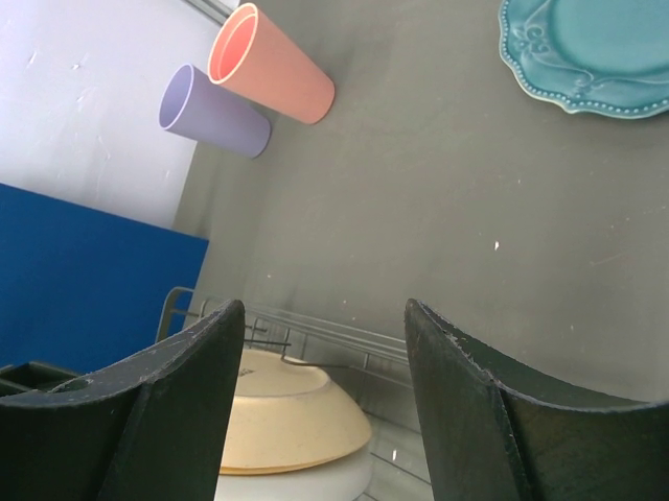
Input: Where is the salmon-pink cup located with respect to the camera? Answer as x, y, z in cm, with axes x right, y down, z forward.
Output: (-7.7, -19.0, 40.2)
